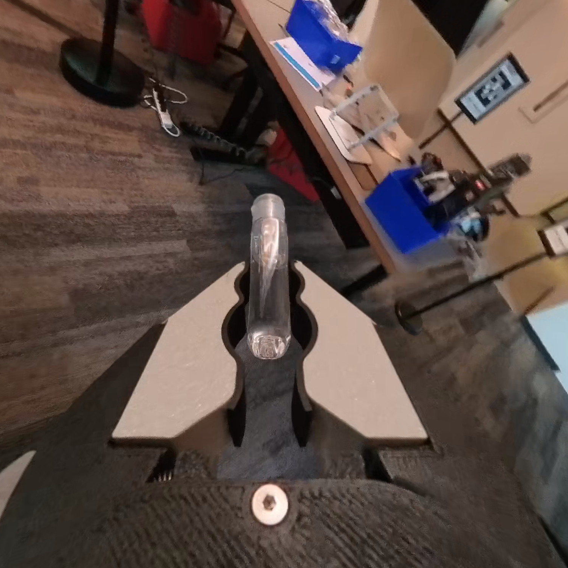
nearer item, the point at (x=403, y=94) vs the point at (x=133, y=318): The point at (x=403, y=94).
lens-to-point at (x=373, y=36) distance: 93.3 cm.
lens-to-point at (x=447, y=51) distance: 73.5 cm.
camera depth of the point at (x=233, y=211): 165.1 cm.
the point at (x=205, y=203) depth from viewpoint: 155.9 cm.
lens-to-point at (x=222, y=232) distance: 153.3 cm.
the point at (x=373, y=36) ↔ the point at (x=205, y=203) distance: 97.0 cm.
